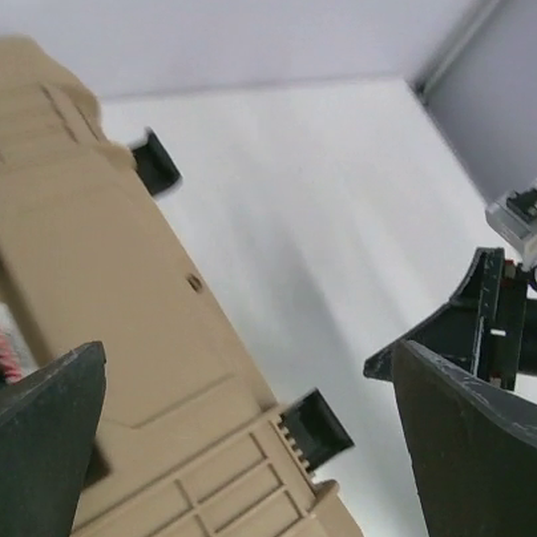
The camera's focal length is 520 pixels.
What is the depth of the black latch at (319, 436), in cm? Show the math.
Real span ≈ 4.4 cm
Edge pixels: (298, 403), (332, 457)
Apparent span = √((332 − 298)² + (457 − 403)²) = 64 px
Depth = focal length × real span / apparent span = 520 × 4.4 / 64 = 35.8 cm
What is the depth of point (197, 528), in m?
0.26
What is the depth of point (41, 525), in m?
0.11
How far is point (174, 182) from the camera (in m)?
0.44
